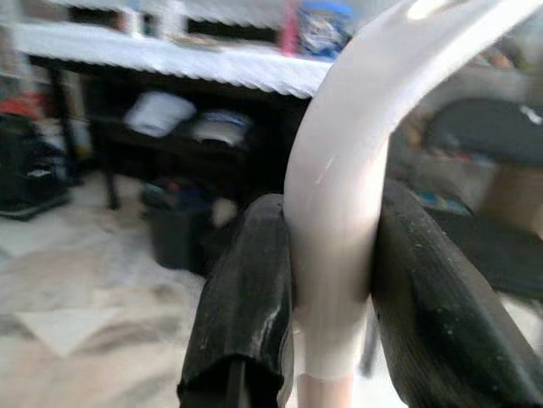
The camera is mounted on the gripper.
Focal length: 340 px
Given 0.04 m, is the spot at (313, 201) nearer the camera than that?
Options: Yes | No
No
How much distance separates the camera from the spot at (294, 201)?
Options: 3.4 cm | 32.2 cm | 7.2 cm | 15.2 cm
7.2 cm
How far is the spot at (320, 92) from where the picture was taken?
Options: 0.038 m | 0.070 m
0.070 m
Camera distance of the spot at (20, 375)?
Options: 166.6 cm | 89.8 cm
89.8 cm
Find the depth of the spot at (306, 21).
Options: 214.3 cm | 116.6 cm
116.6 cm
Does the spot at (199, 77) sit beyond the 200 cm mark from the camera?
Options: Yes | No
No
